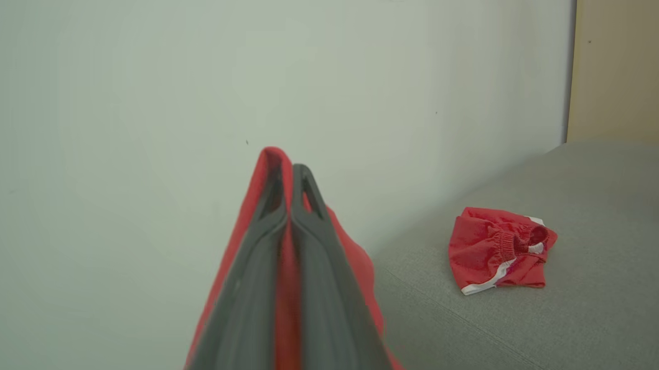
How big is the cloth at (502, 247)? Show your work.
Actual size ~ 12.1 cm
Edge pixels: (499, 285), (505, 211)
Size in the image = sqrt((505 - 499)**2 + (285 - 211)**2) = 74 px
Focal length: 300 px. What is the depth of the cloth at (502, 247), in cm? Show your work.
Depth = focal length * actual size / size in the image = 300 * 12.1 / 74 = 49.1 cm
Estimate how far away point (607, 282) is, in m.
0.45
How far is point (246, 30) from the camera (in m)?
0.54
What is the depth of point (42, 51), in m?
0.40
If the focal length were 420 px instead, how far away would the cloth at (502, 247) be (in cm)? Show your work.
Depth = focal length * actual size / size in the image = 420 * 12.1 / 74 = 68.7 cm
